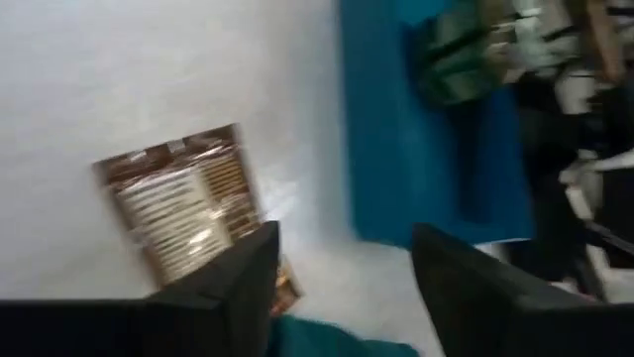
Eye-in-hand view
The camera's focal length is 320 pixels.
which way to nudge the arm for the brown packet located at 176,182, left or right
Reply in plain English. Left, that's it.
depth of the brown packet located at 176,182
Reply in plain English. It's 18.2cm away.
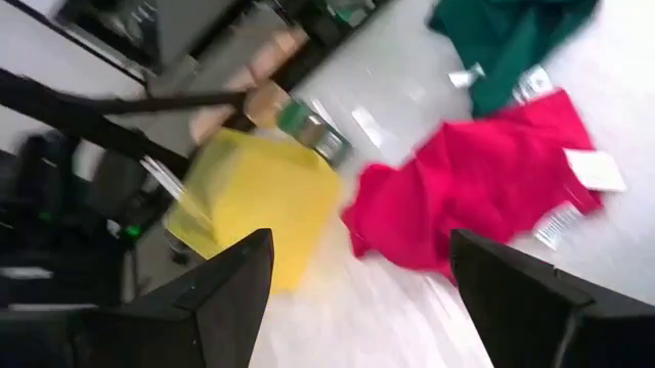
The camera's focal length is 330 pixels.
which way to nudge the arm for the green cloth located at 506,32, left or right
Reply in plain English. Right, that's it.
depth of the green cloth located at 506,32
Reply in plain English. It's 36.9cm away.
